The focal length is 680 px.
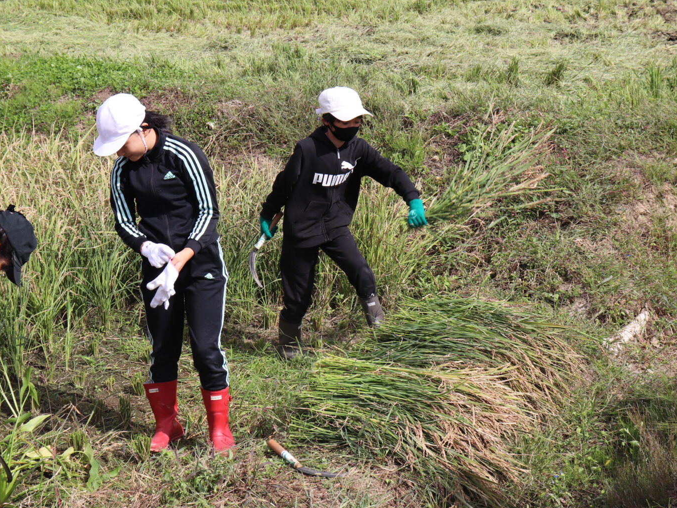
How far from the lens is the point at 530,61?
793cm

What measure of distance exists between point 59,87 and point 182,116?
1.87 m

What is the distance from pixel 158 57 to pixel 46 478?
6.75 metres

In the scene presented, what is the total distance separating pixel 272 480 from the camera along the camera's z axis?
319cm

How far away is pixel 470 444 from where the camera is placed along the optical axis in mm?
3262

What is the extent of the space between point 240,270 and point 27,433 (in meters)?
1.84

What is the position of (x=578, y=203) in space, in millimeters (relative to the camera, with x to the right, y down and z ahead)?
(1927, -411, 5502)

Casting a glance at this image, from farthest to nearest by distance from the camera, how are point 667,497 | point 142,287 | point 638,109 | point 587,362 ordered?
point 638,109 → point 587,362 → point 142,287 → point 667,497

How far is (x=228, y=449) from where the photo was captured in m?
3.33

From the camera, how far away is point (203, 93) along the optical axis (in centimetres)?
739

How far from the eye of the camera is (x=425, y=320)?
13.3 ft

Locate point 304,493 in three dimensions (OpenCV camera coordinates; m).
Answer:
(-0.16, 1.09, 3.10)

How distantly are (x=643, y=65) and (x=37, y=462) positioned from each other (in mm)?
7155

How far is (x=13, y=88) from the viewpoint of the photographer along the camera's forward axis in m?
7.99

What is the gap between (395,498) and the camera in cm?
312

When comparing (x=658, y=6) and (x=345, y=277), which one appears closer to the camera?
(x=345, y=277)

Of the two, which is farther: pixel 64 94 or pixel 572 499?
pixel 64 94

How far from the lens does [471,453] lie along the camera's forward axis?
3206mm

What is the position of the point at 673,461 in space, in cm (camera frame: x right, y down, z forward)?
(150, 93, 312)

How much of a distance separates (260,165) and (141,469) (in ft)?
12.5

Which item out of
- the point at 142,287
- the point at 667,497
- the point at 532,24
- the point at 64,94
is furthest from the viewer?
the point at 532,24

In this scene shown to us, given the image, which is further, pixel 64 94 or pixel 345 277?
pixel 64 94

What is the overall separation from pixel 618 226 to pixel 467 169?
124 centimetres
